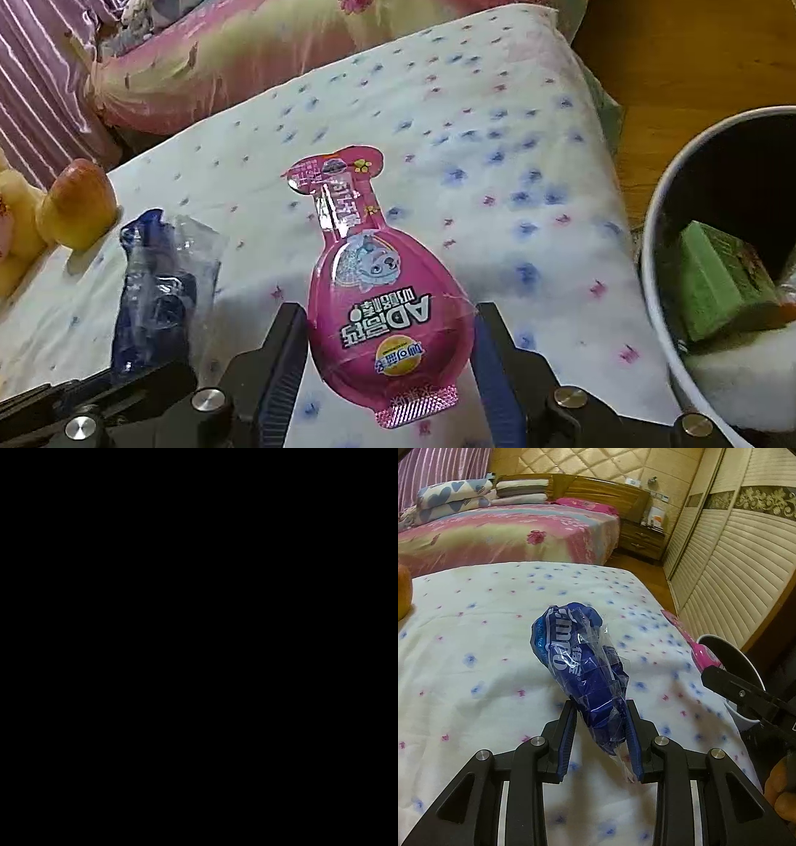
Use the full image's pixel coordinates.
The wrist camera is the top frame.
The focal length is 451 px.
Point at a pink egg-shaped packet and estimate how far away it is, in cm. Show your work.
Location: (382, 304)
Edges: (308, 297), (451, 274)
Apparent size = √((451 - 308)² + (297 - 274)²) = 145 px
Actual size ≈ 3.8 cm
Depth = focal length · actual size / apparent size = 451 · 3.8 / 145 = 11.8 cm
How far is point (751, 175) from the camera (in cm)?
18.8
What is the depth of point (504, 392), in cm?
8.2
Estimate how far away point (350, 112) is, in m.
0.322
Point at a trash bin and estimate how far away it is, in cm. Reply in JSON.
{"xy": [666, 318], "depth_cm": 14.0}
